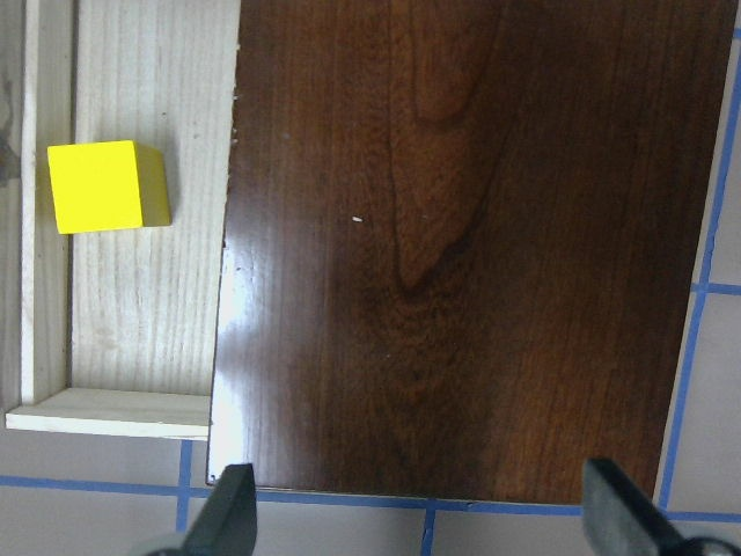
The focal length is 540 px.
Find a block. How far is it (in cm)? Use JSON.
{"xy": [108, 184], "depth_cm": 30.2}
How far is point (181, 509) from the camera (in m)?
0.512
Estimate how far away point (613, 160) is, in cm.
28.3
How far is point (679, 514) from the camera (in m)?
0.557
